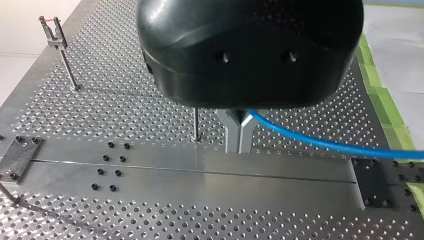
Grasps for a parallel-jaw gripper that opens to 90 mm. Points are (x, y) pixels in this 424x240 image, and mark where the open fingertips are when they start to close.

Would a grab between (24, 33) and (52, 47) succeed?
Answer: No

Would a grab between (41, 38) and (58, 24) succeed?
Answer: Yes

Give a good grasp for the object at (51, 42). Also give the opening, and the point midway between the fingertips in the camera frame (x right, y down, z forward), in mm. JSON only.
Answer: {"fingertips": [[39, 27], [67, 35]], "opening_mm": 66, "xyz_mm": [-304, -183, 571]}

